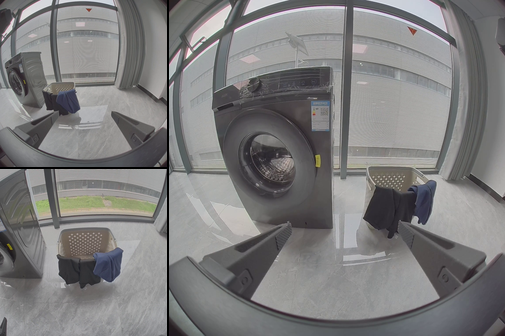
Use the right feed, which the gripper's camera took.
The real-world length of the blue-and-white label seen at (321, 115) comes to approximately 11.0 centimeters.
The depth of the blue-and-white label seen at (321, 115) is 38.4 centimeters.
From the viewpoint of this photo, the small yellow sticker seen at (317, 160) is 46.1 centimeters away.
